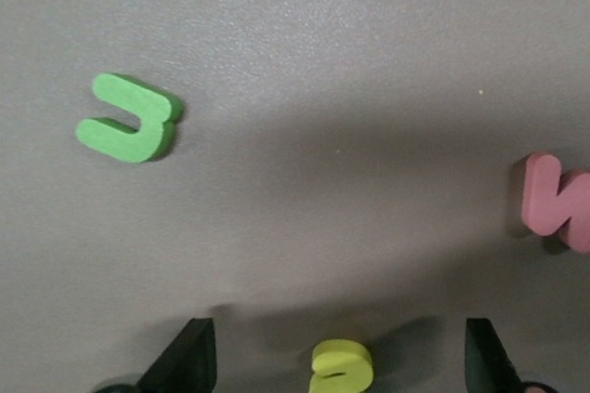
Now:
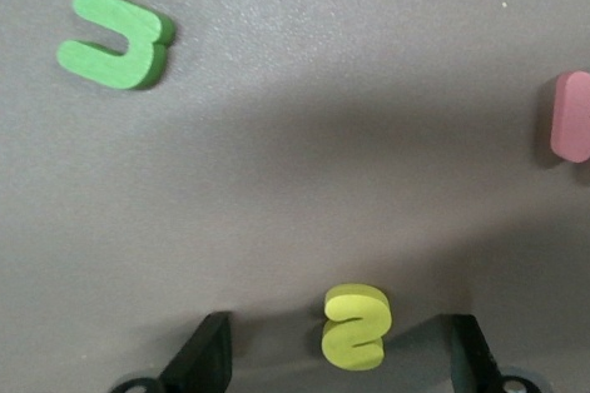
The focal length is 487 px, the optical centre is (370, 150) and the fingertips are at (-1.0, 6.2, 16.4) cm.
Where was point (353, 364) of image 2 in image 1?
out of view
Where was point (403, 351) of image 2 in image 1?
out of view
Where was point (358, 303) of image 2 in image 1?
[342, 360]
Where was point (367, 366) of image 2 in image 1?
out of view
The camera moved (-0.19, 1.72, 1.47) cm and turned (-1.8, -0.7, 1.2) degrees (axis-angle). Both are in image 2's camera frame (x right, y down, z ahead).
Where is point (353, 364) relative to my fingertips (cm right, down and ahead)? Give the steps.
Match in image 1: out of view, so can't triangulate
Estimated depth ≈ 14.5 cm
Right of the camera = (x − centre x) × depth ÷ focal length = (353 − 370) × 14.5 ÷ 487 = -0.5 cm
Down from the camera = (y − centre y) × depth ÷ focal length = (364 − 150) × 14.5 ÷ 487 = 6.4 cm
Offset = (right, down, depth) − fingertips = (-0.5, 6.4, 14.5) − (-1.0, 6.2, 16.4) = (0.5, 0.2, -1.9) cm
Would closing now pinch that exact spot? yes
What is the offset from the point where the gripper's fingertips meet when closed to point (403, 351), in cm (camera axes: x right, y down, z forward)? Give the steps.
Match in image 1: out of view, so can't triangulate
Estimated depth ≈ 15.2 cm
Right of the camera = (x − centre x) × depth ÷ focal length = (403 − 370) × 15.2 ÷ 487 = 1.0 cm
Down from the camera = (y − centre y) × depth ÷ focal length = (351 − 150) × 15.2 ÷ 487 = 6.3 cm
Offset = (right, down, depth) − fingertips = (1.0, 6.3, 15.2) − (-1.0, 6.2, 16.4) = (2.0, 0.1, -1.2) cm
Would closing now pinch that exact spot? maybe
